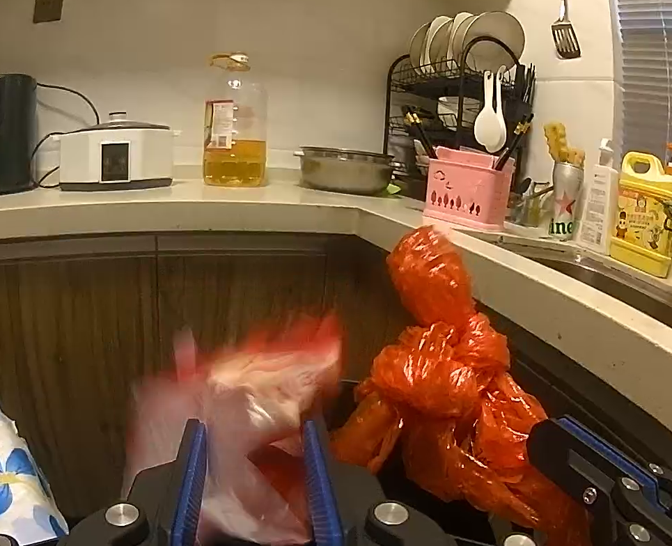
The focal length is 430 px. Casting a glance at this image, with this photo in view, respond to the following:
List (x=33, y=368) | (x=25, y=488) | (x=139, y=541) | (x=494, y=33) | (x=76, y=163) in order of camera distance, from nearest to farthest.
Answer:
(x=139, y=541), (x=25, y=488), (x=33, y=368), (x=76, y=163), (x=494, y=33)

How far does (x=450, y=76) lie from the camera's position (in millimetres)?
1043

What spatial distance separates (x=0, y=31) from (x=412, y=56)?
47.09 inches

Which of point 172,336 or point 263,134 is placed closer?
point 172,336

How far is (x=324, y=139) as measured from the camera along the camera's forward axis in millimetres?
1296

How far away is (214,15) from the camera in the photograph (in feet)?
3.52

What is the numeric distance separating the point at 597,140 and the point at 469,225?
46.9 cm

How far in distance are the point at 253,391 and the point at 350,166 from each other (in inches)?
40.18

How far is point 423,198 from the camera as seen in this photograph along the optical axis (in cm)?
121.9

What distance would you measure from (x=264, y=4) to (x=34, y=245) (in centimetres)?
98.3

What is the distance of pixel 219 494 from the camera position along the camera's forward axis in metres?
0.11

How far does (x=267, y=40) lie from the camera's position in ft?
3.78

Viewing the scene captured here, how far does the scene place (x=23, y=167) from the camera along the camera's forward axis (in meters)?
0.82

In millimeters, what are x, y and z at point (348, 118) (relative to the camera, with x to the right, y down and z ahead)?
(53, -490, 1307)

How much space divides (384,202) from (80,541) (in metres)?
0.97

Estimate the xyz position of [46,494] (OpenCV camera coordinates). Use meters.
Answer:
(-0.235, 0.180, 0.261)

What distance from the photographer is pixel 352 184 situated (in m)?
1.10

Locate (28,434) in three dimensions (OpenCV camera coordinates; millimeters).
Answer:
(-598, 307, 644)

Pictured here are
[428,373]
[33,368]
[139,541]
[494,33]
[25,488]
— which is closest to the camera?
[139,541]

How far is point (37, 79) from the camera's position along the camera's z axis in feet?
3.00

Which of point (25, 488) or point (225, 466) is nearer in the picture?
point (225, 466)

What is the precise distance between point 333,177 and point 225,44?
0.52 meters

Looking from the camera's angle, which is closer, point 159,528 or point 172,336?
point 159,528
